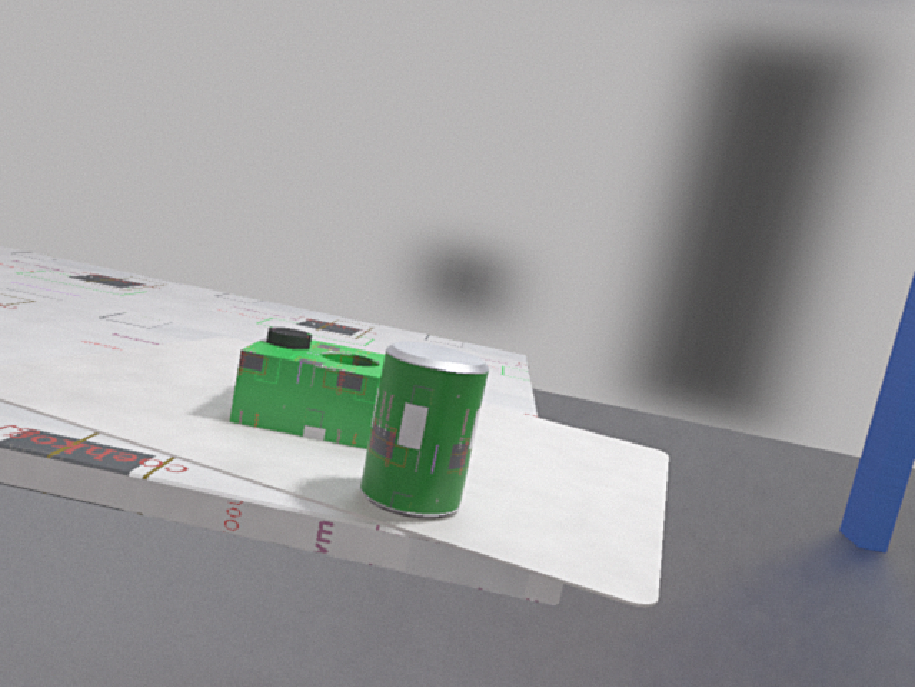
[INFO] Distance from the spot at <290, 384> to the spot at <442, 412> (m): 0.19
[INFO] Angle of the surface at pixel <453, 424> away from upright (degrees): 0
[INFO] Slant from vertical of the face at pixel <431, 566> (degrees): 0
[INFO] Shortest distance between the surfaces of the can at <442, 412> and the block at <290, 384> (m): 0.07
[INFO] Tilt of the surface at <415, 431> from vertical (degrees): 0
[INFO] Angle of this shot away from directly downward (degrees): 82
